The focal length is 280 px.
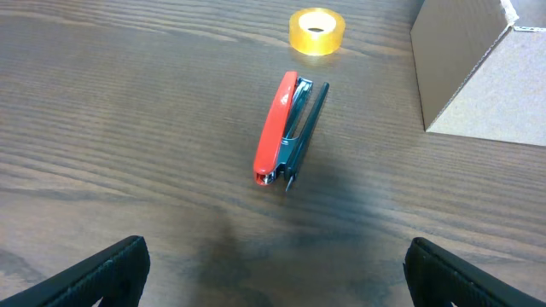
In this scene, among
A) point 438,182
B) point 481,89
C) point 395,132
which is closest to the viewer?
point 481,89

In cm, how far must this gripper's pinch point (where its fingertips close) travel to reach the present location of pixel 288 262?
8.9

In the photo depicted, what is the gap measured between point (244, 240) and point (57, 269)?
0.388 ft

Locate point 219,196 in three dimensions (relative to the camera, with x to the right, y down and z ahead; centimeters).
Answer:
(-4.0, 3.0, 19.9)

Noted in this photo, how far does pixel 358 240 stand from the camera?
183 millimetres

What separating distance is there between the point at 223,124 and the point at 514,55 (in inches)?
7.78

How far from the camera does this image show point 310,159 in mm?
215

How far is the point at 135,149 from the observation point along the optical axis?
21.8 centimetres

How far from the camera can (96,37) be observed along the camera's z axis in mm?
289

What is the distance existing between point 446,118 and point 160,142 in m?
0.224

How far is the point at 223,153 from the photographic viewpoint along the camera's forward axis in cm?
21.7

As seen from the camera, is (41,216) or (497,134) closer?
(41,216)

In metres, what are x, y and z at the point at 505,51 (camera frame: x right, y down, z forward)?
(0.130, -0.058, 0.155)

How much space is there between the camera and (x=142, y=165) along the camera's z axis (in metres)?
0.211

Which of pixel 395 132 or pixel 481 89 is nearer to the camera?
pixel 481 89

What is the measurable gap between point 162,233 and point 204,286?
4.5cm

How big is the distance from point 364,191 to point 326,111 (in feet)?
0.254

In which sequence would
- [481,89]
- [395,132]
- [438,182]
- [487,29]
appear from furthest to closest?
1. [395,132]
2. [438,182]
3. [481,89]
4. [487,29]

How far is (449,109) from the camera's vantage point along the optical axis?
20.1cm

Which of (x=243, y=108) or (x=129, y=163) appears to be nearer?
(x=129, y=163)

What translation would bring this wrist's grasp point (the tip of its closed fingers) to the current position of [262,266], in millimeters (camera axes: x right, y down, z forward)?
(-7, 37, 79)

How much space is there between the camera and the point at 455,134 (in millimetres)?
224

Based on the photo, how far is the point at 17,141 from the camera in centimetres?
22.2

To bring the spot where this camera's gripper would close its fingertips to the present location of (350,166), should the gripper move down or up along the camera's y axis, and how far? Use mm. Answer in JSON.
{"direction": "up", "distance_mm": 24}

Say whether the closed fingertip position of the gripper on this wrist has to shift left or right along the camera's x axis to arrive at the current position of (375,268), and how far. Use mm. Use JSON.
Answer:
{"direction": "right", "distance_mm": 64}

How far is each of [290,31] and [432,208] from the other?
0.672 ft

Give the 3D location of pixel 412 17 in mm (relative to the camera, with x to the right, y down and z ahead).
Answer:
(154, -154, 310)
